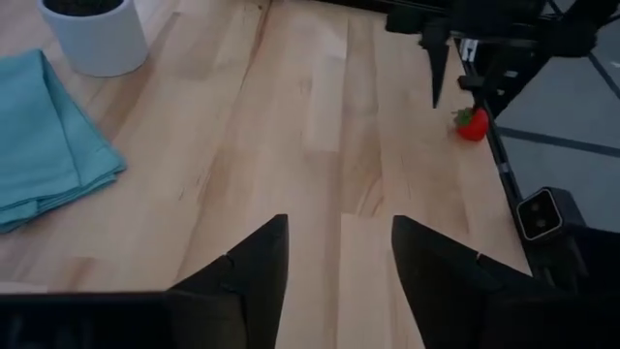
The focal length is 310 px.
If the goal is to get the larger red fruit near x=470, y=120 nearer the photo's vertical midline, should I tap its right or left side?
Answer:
Right.
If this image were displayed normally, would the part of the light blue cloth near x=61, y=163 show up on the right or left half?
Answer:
Left.
